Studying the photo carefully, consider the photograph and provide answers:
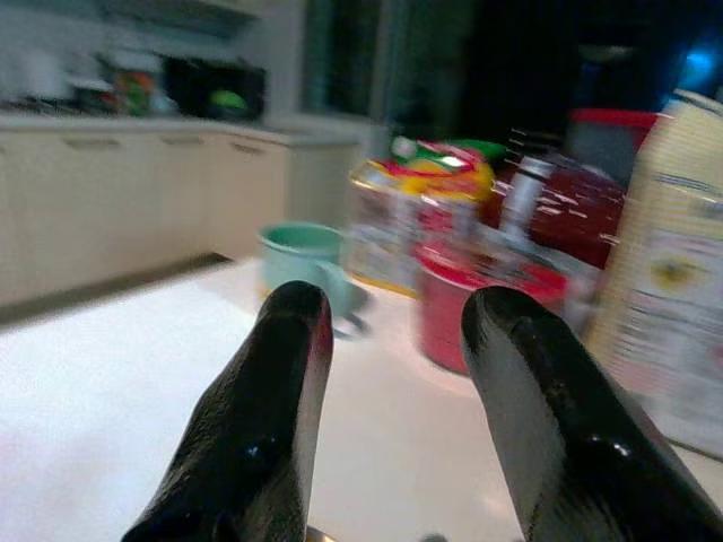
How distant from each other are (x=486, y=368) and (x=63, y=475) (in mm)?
259

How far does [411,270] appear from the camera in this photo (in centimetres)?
49.7

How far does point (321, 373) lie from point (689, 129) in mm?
339

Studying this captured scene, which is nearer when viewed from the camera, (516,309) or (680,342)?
(516,309)

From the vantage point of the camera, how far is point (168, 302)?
1.452 ft

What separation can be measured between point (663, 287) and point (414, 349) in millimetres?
196

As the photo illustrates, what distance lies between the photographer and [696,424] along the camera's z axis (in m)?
0.30

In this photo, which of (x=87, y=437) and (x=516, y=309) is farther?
(x=87, y=437)

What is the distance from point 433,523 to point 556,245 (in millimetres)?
263

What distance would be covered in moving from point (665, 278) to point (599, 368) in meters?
0.28

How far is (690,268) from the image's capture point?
0.940 feet

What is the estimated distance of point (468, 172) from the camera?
49.1cm

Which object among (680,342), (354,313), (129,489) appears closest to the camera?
(129,489)

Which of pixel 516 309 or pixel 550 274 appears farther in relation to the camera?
pixel 550 274

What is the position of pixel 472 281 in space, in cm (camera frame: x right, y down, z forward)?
(8.5, 1.1, 35.0)

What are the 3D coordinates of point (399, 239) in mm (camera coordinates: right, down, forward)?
(41, -29, 495)

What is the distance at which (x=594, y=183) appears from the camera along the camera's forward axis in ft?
1.32

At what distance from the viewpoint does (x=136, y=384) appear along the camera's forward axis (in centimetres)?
32.4

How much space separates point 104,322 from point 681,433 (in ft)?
1.49

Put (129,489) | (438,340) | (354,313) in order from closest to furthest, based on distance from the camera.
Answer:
(129,489), (438,340), (354,313)

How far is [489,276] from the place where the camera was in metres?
0.37

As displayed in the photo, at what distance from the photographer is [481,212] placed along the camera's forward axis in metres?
0.46

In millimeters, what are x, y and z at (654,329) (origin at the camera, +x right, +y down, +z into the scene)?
(196, 41, 304)
